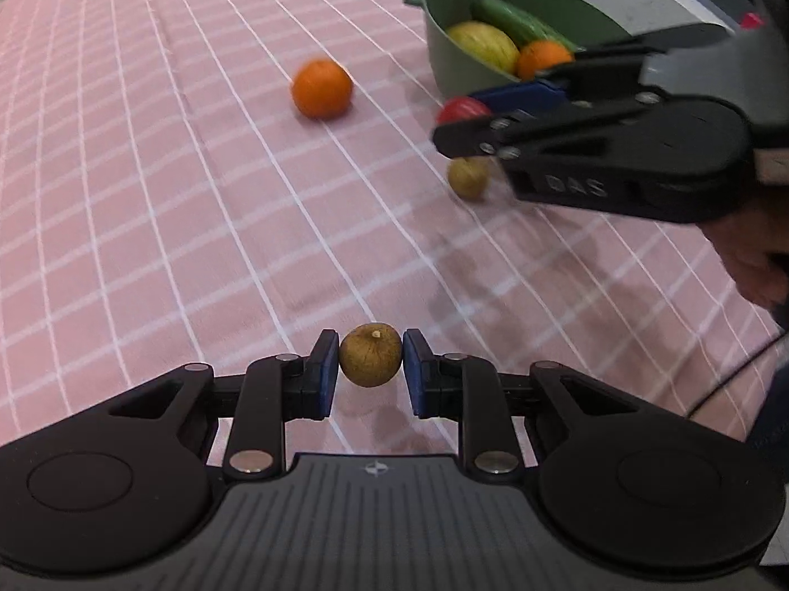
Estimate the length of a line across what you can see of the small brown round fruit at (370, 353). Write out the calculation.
Actual span ≈ 2.2 cm
Opposite edges: (370, 323), (370, 387)
Span in pixels = 387 − 323 = 64 px
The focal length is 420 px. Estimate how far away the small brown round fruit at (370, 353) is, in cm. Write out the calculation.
Depth = focal length × actual span ÷ span in pixels = 420 × 2.2 ÷ 64 = 14.4 cm
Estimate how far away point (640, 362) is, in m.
0.223
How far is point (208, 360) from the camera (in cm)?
20.6
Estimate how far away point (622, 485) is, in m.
0.049
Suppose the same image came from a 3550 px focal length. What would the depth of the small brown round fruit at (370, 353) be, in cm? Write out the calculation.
Depth = focal length × actual span ÷ span in pixels = 3550 × 2.2 ÷ 64 = 122.0 cm
